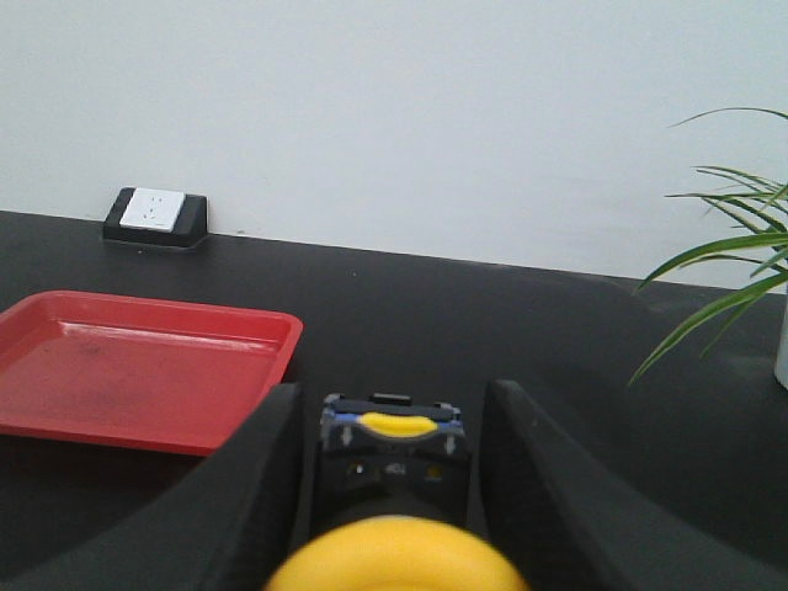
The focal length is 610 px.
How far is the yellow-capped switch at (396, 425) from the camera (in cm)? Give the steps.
Actual span ≈ 1.4 cm
Endpoints: (359, 422), (435, 429)
Apparent span = √((435 − 359)² + (429 − 422)²) = 76 px
Depth = focal length × actual span ÷ apparent span = 610 × 1.4 ÷ 76 = 11.2 cm
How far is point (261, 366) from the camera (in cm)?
68.7
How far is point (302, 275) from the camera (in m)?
0.954
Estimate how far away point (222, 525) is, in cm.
7.0
